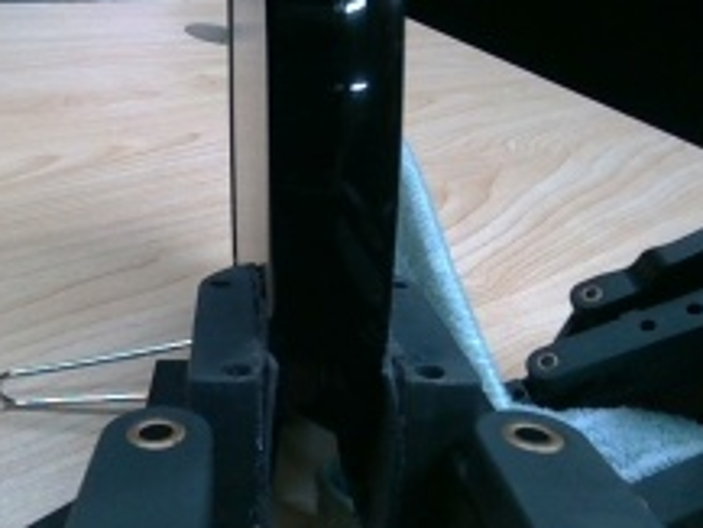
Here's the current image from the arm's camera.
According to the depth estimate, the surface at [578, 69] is 1043 mm from the camera.
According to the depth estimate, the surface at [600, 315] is 186 mm from the camera.
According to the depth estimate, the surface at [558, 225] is 402 mm from the camera.
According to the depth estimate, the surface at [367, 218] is 76 mm from the camera.
